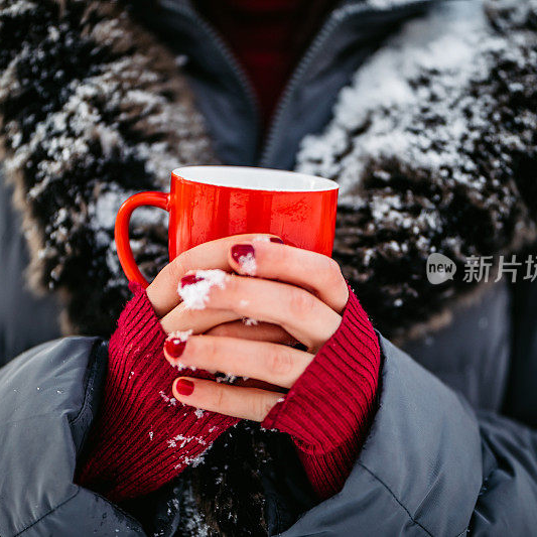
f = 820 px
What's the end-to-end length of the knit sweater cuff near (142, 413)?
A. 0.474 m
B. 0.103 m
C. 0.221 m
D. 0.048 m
B
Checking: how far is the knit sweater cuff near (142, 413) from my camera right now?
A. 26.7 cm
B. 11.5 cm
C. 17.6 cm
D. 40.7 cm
D
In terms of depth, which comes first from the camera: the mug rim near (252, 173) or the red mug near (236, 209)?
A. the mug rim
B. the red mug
B
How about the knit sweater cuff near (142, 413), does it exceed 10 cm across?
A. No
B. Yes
A
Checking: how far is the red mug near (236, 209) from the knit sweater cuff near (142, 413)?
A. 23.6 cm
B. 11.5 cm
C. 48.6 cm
B
